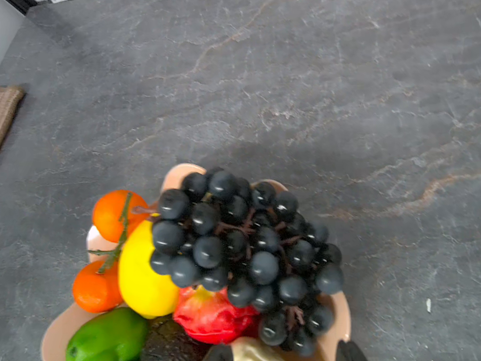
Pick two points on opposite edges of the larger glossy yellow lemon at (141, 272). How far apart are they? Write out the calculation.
Actual size ≈ 6.4 cm
Opposite edges: (128, 239), (160, 316)
Apparent size = √((160 − 128)² + (316 − 239)²) = 83 px
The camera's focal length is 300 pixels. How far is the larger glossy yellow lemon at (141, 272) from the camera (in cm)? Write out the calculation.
Distance = focal length × actual size ÷ apparent size = 300 × 6.4 ÷ 83 = 23.1 cm
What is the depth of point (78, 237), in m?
0.374
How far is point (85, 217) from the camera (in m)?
0.380
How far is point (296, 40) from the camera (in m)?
0.368
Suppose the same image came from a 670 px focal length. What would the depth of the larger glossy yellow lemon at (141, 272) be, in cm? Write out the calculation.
Distance = focal length × actual size ÷ apparent size = 670 × 6.4 ÷ 83 = 51.7 cm
